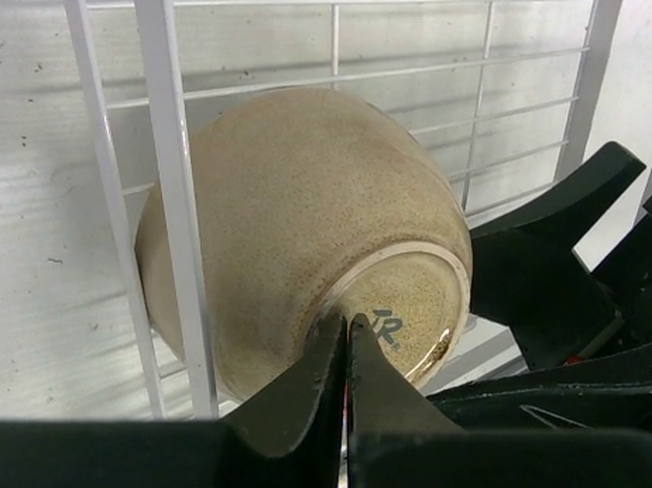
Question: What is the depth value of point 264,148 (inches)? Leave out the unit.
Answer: 6

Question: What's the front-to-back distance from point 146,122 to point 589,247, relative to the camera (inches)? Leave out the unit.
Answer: 11

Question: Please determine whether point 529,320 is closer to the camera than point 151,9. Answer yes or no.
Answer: no

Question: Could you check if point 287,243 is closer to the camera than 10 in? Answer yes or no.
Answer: yes

